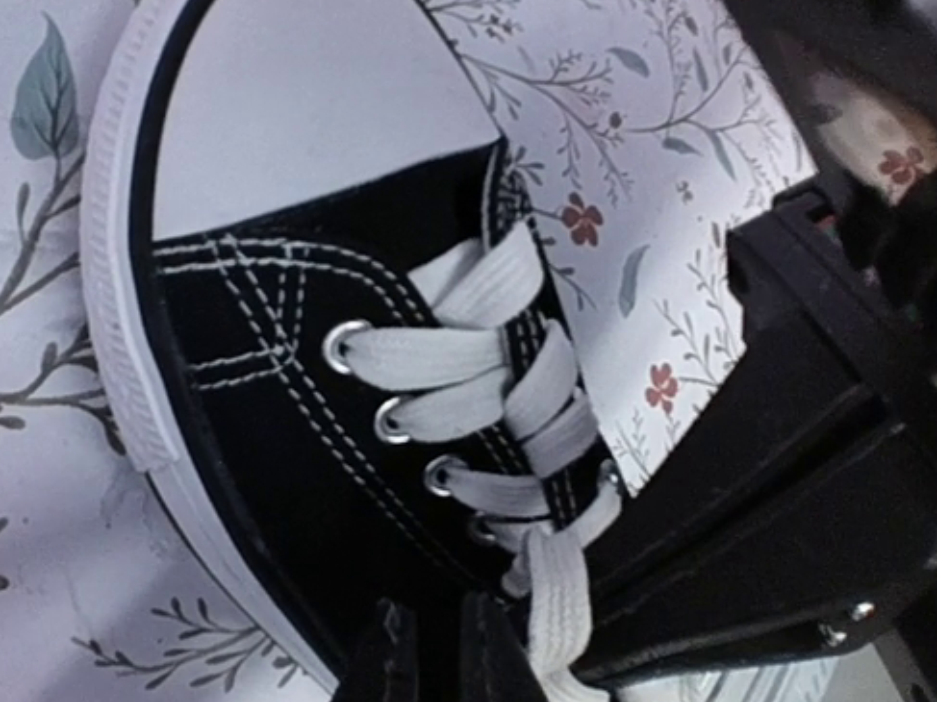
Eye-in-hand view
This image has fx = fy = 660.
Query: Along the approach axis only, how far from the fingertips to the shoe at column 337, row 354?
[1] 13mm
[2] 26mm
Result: 2
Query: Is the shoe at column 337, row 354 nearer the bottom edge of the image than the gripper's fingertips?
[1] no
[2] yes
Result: 1
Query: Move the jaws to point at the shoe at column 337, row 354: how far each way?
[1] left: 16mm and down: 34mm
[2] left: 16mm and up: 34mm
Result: 2
